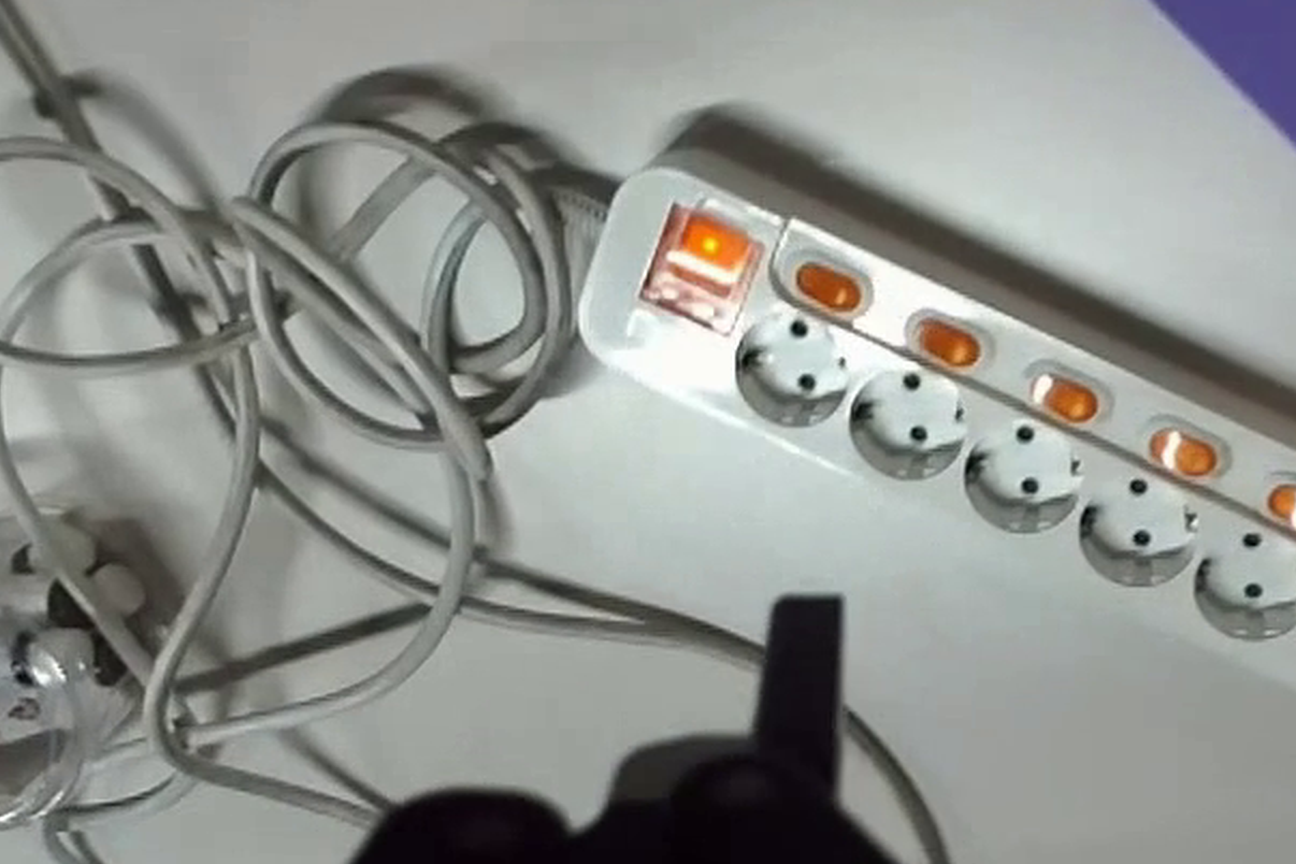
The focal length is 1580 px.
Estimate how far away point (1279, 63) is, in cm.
48.8
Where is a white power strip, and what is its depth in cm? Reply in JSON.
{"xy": [1084, 454], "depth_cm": 51.1}
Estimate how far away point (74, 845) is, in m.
0.708
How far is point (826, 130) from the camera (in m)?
0.523
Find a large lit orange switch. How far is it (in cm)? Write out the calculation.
Pixel: (701, 265)
Edges: (683, 318), (723, 218)
Size in pixels = √((723 − 683)² + (318 − 218)²) = 108 px
Actual size ≈ 3.5 cm
Depth = focal length × actual size ÷ size in pixels = 1580 × 3.5 ÷ 108 = 51.2 cm
